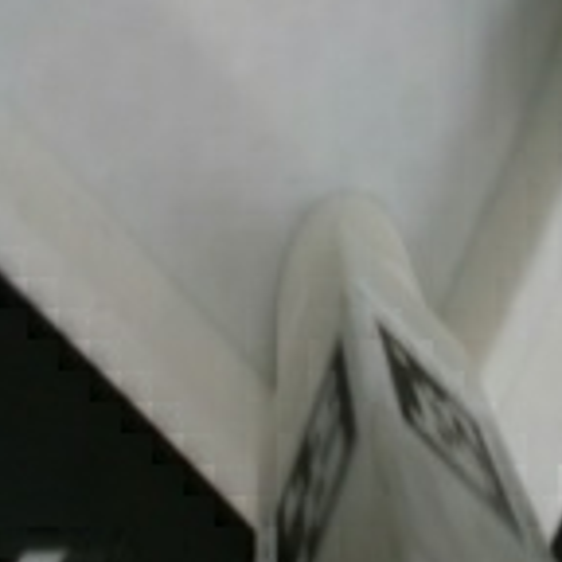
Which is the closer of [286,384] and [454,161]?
[286,384]

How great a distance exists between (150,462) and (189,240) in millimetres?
34

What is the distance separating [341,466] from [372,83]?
7.0 centimetres

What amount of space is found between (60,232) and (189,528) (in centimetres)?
5.6

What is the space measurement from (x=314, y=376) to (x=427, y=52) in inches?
2.22

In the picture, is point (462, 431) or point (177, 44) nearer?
point (462, 431)

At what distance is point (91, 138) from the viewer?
0.453 feet

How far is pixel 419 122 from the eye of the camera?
13.7 cm

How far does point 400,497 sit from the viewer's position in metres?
0.06

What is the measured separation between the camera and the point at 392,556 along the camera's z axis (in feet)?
0.19

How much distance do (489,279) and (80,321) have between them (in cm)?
8.2

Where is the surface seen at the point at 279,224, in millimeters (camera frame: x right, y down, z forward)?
(0, -7, 141)

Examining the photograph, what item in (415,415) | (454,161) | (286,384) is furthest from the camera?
(454,161)

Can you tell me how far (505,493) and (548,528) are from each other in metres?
0.06

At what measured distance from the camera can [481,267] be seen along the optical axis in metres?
0.13

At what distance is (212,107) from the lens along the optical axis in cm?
13.7

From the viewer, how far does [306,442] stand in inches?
3.78

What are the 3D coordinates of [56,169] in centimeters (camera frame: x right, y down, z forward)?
(-4.8, -1.3, 13.8)

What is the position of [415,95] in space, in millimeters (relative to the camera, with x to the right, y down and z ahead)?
(30, -24, 136)

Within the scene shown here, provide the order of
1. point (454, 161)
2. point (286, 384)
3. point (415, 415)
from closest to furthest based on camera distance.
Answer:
1. point (415, 415)
2. point (286, 384)
3. point (454, 161)

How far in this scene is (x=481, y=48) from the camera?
5.28 inches

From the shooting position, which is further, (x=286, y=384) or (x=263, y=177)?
(x=263, y=177)

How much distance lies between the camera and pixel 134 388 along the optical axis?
12.1 centimetres
